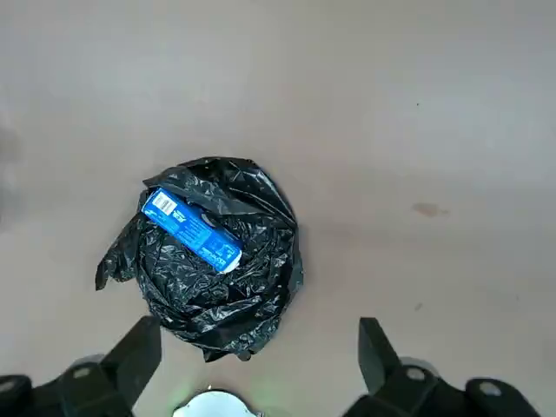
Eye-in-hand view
[INFO] the blue packet at pixel 191,230 depth value: 57.4 centimetres.
[INFO] measured distance the black bag at pixel 200,298 to the blue packet at pixel 191,230: 16.2 centimetres.
[INFO] the spot at pixel 421,306 distance from the spot at pixel 423,31: 50.9 centimetres.
